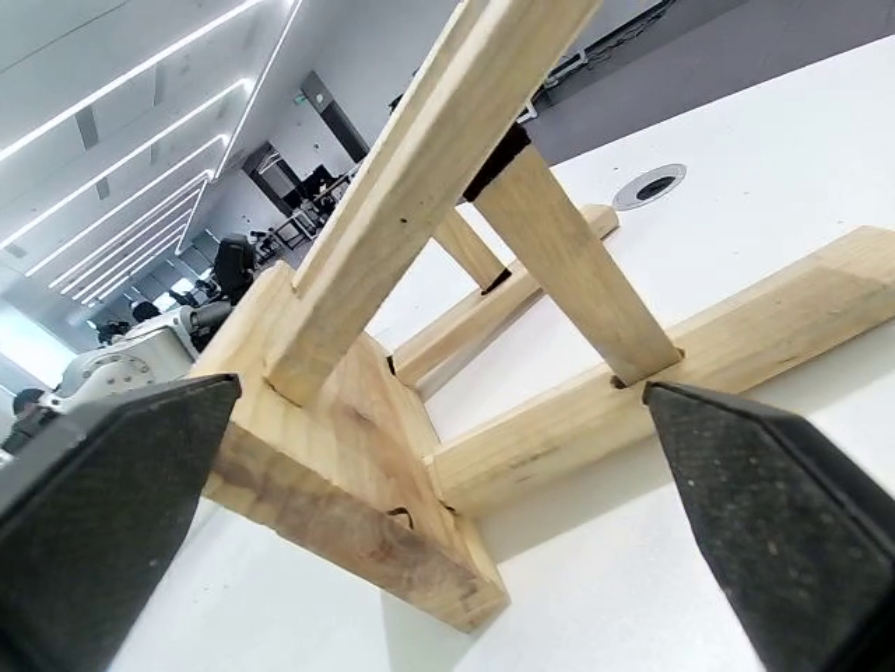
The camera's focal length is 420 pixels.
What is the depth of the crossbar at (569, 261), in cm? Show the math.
Real size ≈ 2.5 cm
Edges: (539, 283), (601, 240)
Size in pixels = √((601 - 539)² + (283 - 240)²) = 75 px
Depth = focal length × real size / size in pixels = 420 × 2.5 / 75 = 14.0 cm
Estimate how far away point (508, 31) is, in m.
0.113
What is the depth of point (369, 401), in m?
0.206
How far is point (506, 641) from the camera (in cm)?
15.3
